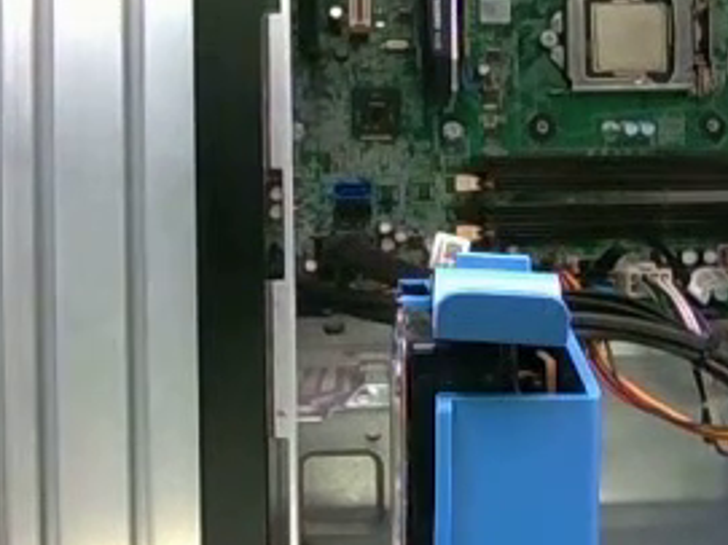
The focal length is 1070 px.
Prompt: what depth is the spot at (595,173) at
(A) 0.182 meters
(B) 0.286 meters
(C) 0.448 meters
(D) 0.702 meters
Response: (C) 0.448 meters

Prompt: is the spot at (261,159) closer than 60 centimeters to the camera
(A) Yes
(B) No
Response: (A) Yes

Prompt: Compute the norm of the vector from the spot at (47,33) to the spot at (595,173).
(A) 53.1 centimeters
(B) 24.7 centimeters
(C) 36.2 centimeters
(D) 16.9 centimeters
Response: (B) 24.7 centimeters

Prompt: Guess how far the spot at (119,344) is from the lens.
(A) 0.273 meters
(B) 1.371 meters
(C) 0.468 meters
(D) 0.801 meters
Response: (C) 0.468 meters

